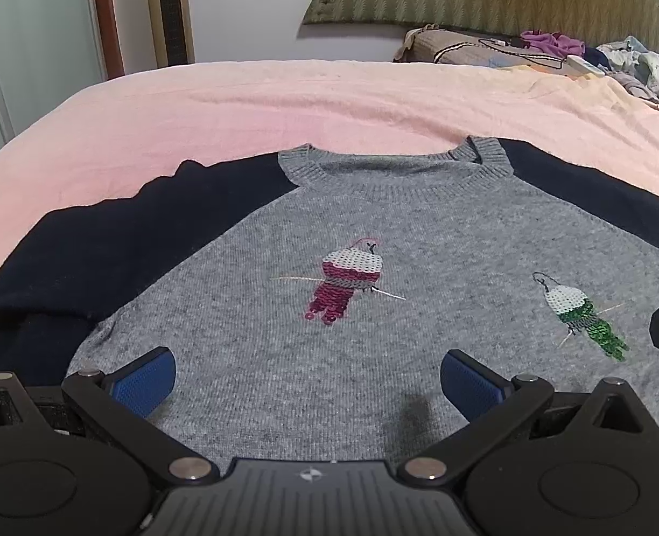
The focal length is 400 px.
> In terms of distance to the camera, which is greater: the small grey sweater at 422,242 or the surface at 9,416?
The small grey sweater at 422,242.
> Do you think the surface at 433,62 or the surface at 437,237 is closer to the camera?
The surface at 437,237.
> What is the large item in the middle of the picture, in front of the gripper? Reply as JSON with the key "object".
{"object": "grey sweater with dark sleeves"}
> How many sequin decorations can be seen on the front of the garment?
Two
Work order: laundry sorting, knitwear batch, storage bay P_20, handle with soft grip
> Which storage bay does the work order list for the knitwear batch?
P_20
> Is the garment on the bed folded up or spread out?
It is spread out flat on the bed.
